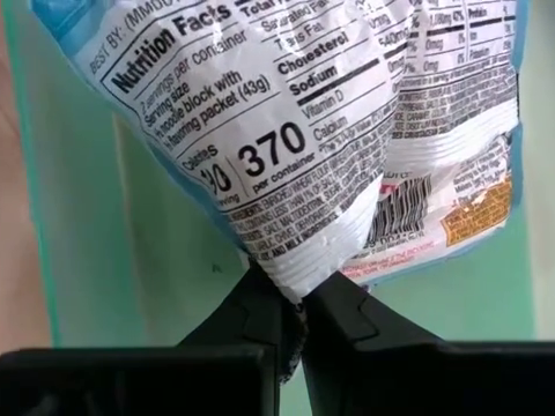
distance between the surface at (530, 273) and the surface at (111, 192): 0.18 m
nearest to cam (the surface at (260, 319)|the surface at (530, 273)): the surface at (260, 319)
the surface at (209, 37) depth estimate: 0.06 m
